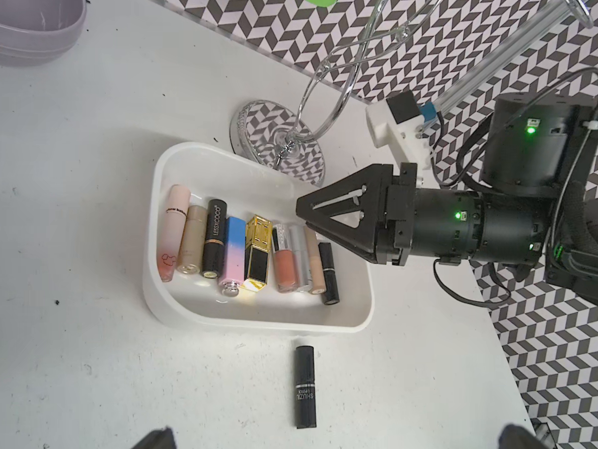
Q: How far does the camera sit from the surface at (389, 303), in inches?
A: 21
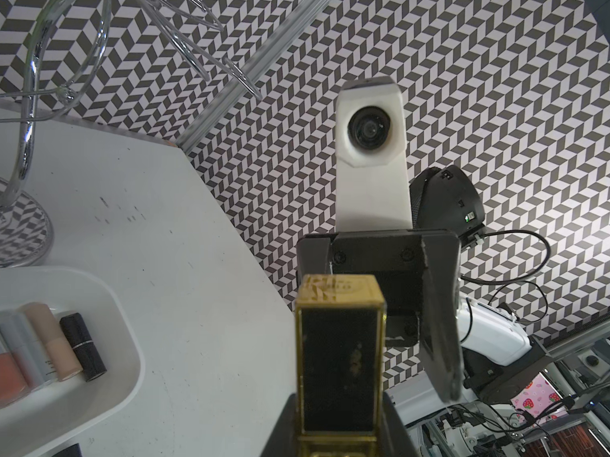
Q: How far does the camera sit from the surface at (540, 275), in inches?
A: 24
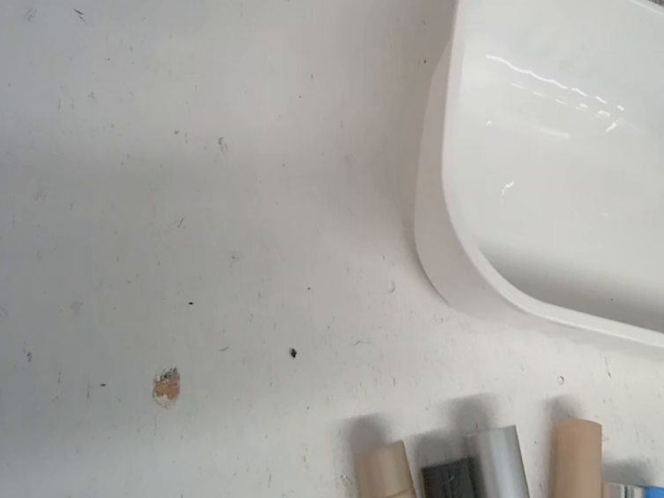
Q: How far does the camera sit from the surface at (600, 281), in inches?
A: 12
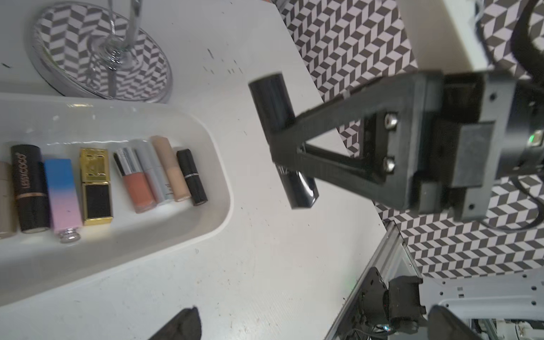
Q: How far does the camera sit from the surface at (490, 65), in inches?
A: 4
